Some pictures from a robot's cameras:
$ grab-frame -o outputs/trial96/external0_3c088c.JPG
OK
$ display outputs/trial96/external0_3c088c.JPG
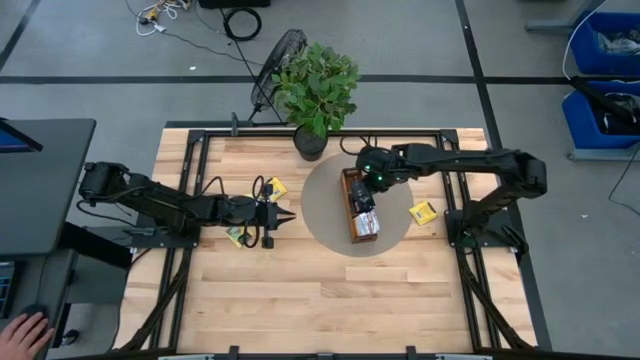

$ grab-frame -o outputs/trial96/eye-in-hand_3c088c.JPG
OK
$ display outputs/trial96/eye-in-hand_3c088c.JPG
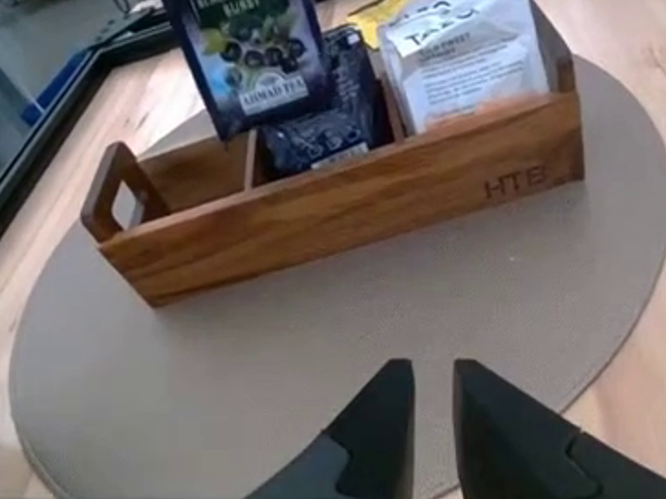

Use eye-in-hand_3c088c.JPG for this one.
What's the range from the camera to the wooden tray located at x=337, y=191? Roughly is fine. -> about 11 in
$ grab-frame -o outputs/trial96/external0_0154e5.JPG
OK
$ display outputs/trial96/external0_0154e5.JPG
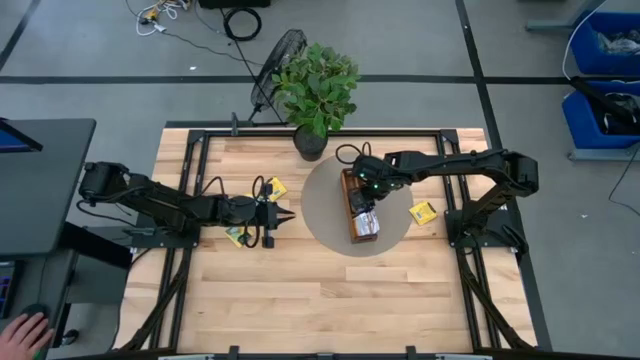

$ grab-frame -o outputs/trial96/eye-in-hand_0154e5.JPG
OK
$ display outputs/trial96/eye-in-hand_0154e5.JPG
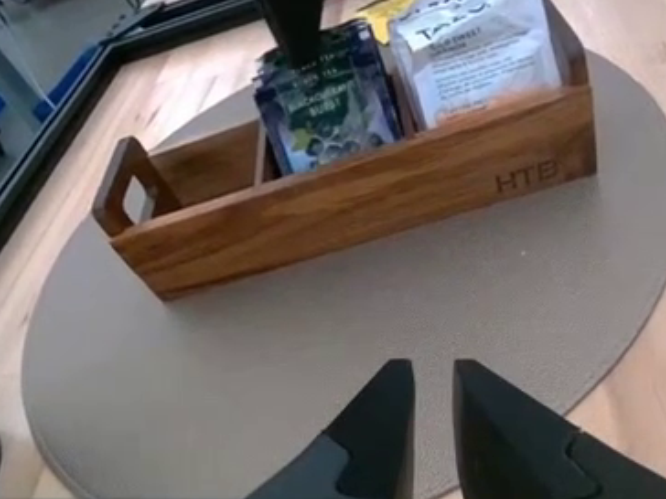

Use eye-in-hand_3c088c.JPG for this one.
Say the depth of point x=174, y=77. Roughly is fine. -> about 22 in
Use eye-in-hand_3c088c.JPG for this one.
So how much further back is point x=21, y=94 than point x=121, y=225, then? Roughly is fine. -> about 92 in
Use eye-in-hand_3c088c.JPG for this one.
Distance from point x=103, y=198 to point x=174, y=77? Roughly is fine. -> about 11 in
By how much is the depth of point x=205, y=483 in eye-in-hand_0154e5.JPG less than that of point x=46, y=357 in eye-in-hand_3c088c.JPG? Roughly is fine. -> 4 in
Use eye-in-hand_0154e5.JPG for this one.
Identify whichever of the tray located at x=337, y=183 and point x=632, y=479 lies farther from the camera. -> the tray located at x=337, y=183
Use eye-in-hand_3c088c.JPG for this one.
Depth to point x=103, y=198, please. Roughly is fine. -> about 12 in
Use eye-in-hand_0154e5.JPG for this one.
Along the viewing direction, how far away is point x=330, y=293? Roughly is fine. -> about 12 in
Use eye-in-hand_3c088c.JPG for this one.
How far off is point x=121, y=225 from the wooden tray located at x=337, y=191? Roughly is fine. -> about 5 in
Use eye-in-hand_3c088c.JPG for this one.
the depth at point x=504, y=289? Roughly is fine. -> about 10 in
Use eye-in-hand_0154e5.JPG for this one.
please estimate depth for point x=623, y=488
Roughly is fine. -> about 2 in
